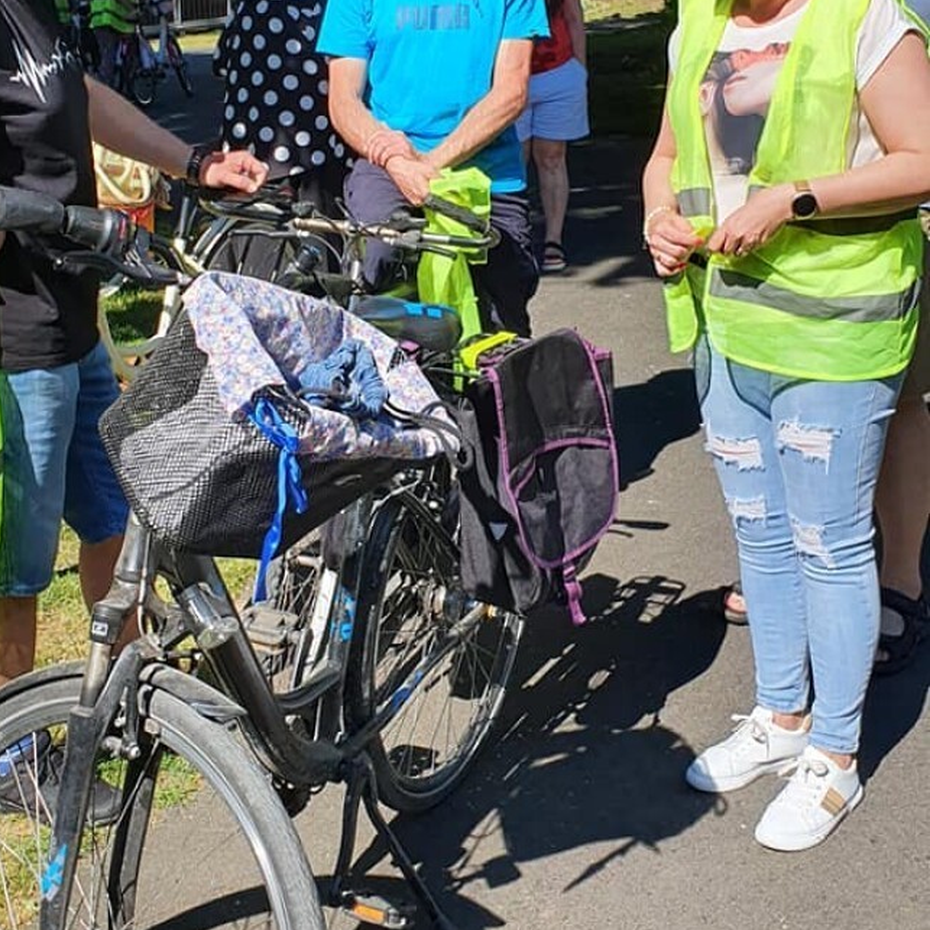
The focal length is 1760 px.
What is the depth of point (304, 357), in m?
2.51
